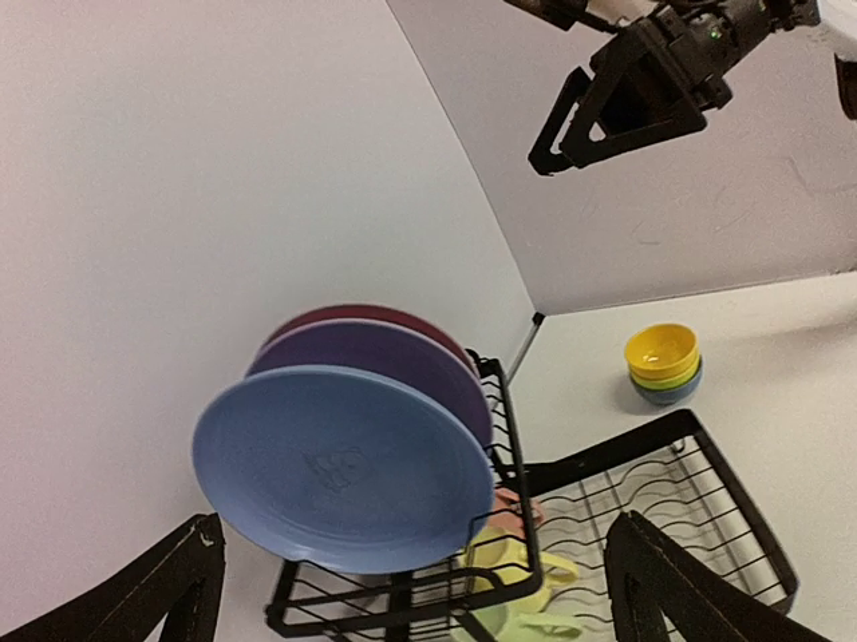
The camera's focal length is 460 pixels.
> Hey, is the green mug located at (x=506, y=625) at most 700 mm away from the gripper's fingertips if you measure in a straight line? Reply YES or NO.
YES
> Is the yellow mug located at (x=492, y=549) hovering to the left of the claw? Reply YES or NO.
NO
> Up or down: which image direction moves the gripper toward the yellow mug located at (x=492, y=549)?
Down
